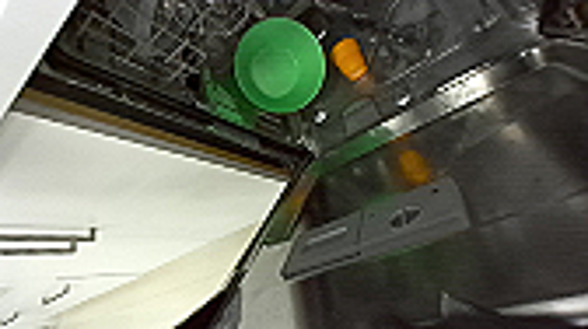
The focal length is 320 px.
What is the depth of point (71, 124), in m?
0.436
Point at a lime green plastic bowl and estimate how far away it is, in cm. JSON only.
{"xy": [278, 57], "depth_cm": 74.7}
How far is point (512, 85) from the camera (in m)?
0.487
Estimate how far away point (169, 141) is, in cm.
58.3
